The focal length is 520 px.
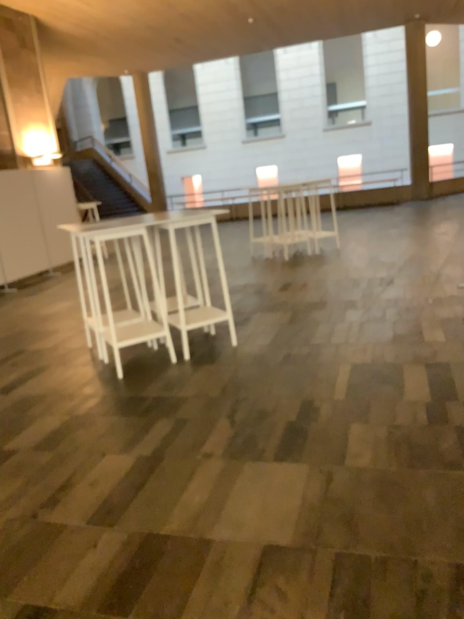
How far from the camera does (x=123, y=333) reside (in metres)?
4.45

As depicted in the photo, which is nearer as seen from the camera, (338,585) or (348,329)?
(338,585)

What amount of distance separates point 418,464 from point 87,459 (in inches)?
69.4

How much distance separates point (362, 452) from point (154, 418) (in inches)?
53.0

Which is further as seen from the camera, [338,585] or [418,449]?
[418,449]

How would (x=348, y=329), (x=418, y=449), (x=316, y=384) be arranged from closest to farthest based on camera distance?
1. (x=418, y=449)
2. (x=316, y=384)
3. (x=348, y=329)

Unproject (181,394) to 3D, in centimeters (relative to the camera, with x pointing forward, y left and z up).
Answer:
(368, 35, -64)

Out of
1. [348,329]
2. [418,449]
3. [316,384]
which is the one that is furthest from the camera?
[348,329]

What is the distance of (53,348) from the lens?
497cm

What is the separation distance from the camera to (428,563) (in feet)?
6.28

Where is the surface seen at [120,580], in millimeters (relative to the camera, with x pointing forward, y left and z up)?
(2014, 425, -1071)

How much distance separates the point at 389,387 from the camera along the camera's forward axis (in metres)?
3.36

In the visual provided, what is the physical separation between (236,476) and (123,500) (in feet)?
1.84

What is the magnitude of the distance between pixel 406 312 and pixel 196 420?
2.43 meters

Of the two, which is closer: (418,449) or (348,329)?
(418,449)

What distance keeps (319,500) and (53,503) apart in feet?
4.24

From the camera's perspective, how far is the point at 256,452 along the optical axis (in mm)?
2807

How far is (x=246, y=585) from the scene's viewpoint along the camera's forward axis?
1.93 metres

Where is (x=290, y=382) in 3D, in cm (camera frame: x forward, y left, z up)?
(364, -41, -55)

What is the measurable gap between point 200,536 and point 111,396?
69.5 inches

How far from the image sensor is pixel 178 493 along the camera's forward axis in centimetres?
252

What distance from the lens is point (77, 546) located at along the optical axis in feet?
7.32

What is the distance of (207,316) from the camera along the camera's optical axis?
458 cm
